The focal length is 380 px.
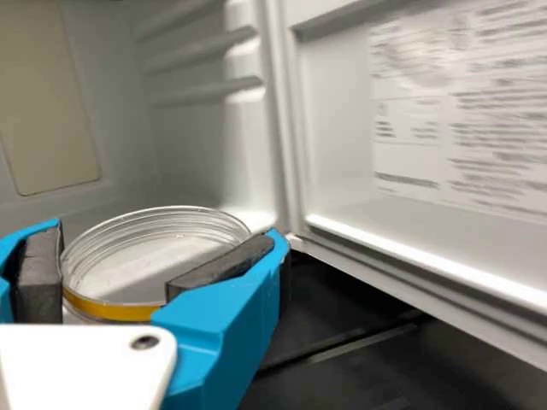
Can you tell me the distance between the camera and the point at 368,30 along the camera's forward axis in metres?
0.250

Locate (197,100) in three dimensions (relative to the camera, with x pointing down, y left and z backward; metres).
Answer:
(-0.122, 0.087, -0.460)

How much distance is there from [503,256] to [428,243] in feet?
0.161

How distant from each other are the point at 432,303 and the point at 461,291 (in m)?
0.029

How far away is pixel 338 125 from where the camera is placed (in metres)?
0.302

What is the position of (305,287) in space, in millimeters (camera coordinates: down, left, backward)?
(90, -37, -408)

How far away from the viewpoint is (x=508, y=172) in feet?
0.641

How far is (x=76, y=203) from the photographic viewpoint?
20.42 inches

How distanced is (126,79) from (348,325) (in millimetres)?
439

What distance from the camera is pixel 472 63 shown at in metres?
0.196

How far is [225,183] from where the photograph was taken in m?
0.466

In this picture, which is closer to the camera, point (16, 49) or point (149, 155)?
point (16, 49)

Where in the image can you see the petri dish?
(158,256)

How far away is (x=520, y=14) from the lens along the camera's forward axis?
0.172 metres

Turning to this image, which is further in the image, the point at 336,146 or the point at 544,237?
the point at 336,146

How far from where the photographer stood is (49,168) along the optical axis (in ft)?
1.615

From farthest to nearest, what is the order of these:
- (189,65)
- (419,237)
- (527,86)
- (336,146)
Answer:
1. (189,65)
2. (336,146)
3. (419,237)
4. (527,86)

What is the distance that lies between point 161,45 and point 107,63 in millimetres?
86
